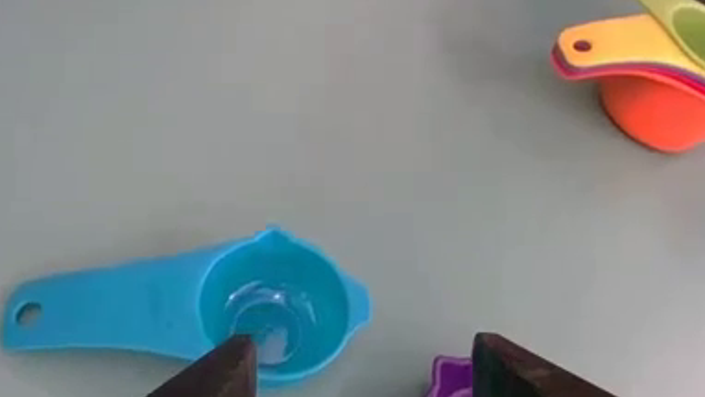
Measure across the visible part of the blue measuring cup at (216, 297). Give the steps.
Physical size ≈ 12.3 cm
Opposite edges: (51, 276), (368, 318)
Apparent size = sqrt((368 - 51)^2 + (318 - 276)^2) = 320 px
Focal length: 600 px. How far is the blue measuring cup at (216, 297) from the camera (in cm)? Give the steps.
Distance from the camera = focal length * physical size / apparent size = 600 * 12.3 / 320 = 23.1 cm
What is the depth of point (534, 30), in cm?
42.5
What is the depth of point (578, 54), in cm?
33.7
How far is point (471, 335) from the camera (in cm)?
28.5
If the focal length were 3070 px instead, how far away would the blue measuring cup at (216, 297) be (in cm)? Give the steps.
Distance from the camera = focal length * physical size / apparent size = 3070 * 12.3 / 320 = 118.0 cm
